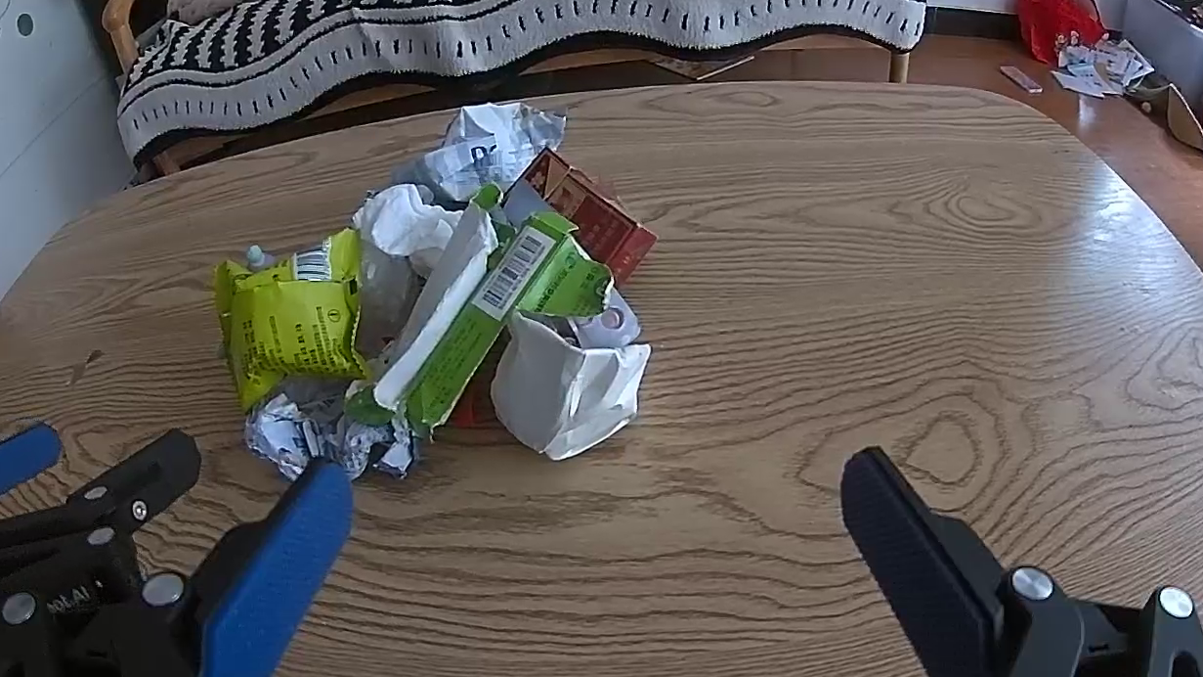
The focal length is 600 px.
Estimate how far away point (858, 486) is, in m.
0.100
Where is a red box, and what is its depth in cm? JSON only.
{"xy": [594, 221], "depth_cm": 31.3}
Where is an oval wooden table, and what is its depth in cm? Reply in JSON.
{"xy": [887, 280], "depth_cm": 32.2}
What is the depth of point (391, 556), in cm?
23.3
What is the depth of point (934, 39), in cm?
165.3
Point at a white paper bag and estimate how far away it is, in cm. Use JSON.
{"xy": [575, 387], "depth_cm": 22.2}
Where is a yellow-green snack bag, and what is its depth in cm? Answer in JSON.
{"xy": [291, 319], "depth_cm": 23.8}
